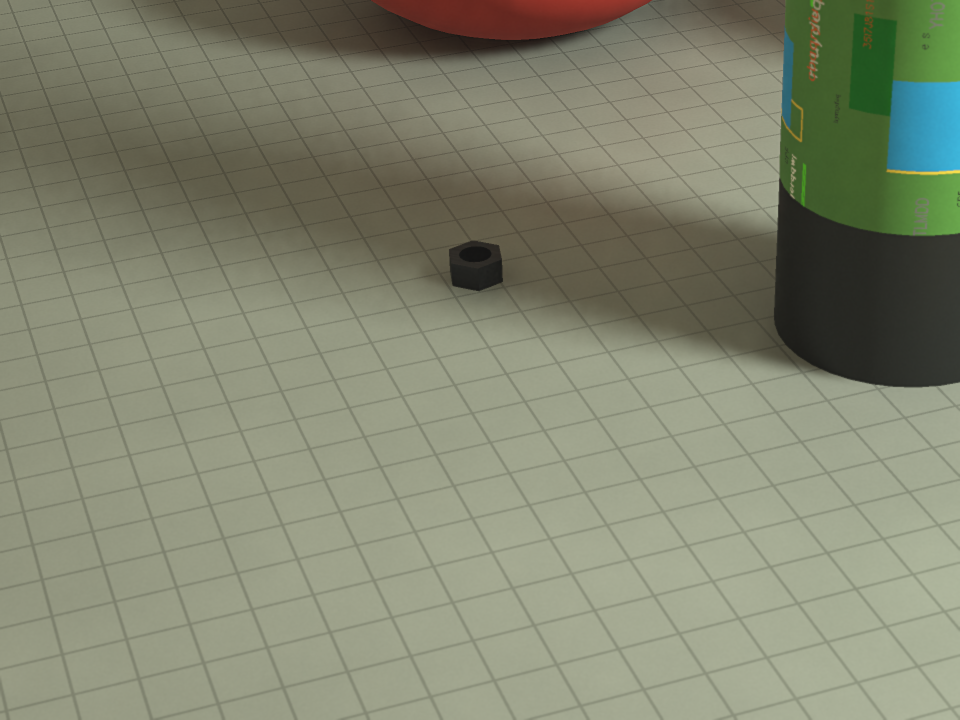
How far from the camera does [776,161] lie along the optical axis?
59.5 centimetres

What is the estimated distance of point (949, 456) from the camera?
0.472 meters

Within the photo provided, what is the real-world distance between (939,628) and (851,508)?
1.66 inches

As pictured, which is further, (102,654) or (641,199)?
(641,199)

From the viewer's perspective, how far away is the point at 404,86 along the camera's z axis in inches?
25.45

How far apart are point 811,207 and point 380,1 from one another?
0.702ft

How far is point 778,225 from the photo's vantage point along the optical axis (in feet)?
1.665

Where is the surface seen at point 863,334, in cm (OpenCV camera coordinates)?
(8.8, -0.6, 49.2)

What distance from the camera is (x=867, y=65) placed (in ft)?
1.502

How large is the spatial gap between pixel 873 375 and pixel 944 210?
4.5cm

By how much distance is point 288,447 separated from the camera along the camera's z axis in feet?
1.592

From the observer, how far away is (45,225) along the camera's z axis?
22.84 inches

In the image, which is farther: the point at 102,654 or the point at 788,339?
the point at 788,339

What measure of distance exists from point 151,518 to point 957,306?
7.32 inches

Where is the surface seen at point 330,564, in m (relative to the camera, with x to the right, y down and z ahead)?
(-0.031, 0.043, 0.448)

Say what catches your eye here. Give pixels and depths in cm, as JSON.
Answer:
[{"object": "nut", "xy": [475, 265], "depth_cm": 53.8}]

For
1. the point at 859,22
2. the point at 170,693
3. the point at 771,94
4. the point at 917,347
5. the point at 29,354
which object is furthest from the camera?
the point at 771,94

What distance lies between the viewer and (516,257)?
1.821 ft
